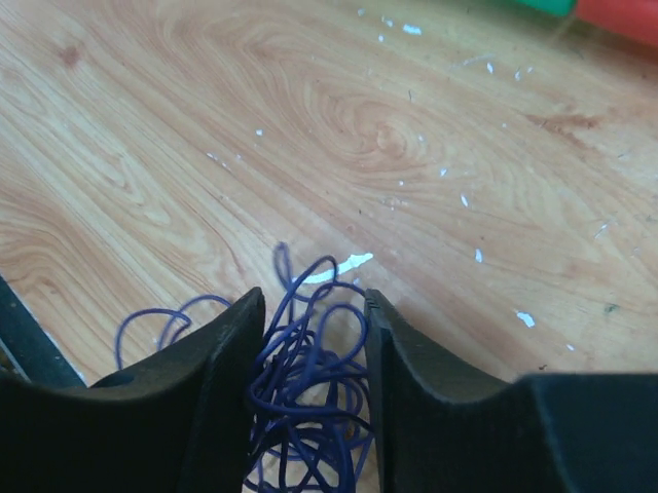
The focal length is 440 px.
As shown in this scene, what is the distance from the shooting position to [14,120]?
0.26m

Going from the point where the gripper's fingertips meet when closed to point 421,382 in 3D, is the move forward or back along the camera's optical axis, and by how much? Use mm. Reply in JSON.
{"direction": "back", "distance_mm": 77}

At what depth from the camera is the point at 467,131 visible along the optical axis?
0.17m

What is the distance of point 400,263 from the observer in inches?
6.50

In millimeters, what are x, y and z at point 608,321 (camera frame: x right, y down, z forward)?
(89, 24, 139)

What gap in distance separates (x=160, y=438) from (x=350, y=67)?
171 mm

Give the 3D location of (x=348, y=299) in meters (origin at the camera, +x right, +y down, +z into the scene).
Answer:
(0.007, 0.020, 0.169)

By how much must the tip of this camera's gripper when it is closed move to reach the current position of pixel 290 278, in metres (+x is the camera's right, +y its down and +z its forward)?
(-0.011, -0.006, 0.029)

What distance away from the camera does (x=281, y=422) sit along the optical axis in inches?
5.64

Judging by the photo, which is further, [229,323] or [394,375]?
[229,323]

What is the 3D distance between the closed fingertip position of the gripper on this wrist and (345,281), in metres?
0.02

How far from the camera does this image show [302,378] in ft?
0.52

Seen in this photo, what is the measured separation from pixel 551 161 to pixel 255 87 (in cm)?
13.1

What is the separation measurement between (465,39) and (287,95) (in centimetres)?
7.8

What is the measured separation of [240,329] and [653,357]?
0.12 metres

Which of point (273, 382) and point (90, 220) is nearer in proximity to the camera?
point (273, 382)

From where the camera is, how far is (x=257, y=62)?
208mm

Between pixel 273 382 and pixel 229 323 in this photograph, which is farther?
pixel 273 382

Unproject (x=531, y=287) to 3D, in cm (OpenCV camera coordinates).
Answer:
(6.9, 1.4, 14.9)

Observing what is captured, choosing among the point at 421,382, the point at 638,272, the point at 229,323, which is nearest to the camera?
the point at 421,382

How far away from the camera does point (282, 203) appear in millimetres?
187

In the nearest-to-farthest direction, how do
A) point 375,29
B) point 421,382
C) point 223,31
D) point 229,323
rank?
point 421,382 → point 229,323 → point 375,29 → point 223,31

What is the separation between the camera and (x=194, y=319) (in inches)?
7.45

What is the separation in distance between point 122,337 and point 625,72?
22.8 centimetres

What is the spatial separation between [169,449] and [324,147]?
0.14m

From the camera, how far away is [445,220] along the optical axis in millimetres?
163

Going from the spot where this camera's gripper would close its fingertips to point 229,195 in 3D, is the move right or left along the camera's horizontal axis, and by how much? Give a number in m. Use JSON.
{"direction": "left", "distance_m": 0.040}
